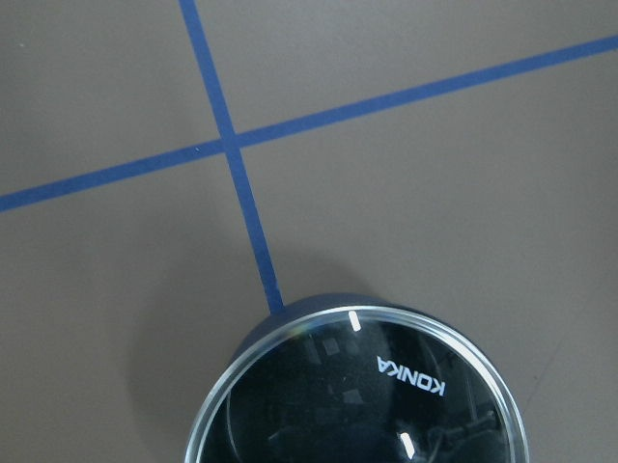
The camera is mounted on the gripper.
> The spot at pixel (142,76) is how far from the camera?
The depth is 29.7cm.
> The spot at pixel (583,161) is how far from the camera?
The depth is 32.8cm.
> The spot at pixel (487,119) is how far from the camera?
The depth is 32.1cm.
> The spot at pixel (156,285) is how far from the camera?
The depth is 29.9cm.
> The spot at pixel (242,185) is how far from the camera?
The depth is 30.4cm.
